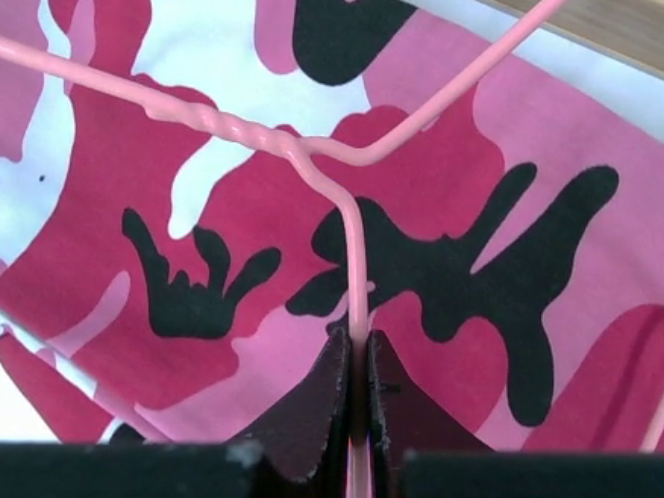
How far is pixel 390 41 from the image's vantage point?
0.695 feet

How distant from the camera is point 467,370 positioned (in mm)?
211

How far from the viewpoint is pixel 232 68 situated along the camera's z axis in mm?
242

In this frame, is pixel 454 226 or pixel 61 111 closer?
pixel 454 226

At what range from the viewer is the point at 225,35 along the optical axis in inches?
9.58

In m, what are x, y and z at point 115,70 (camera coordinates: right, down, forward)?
(-0.096, -0.079, 0.273)

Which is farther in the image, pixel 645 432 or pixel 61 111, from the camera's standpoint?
pixel 61 111

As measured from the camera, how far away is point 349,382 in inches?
4.22

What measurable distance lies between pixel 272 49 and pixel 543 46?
0.110m

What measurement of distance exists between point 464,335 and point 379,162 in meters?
0.071

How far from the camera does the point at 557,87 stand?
7.72 inches

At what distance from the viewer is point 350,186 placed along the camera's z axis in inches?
9.10

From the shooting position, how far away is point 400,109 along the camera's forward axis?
21.4 centimetres

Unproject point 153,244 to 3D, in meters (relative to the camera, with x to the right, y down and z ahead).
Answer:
(-0.077, -0.002, 0.265)

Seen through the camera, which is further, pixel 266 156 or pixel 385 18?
pixel 266 156

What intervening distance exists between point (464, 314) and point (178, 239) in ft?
0.411

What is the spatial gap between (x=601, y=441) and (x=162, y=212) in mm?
195

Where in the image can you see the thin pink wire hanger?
(269, 138)
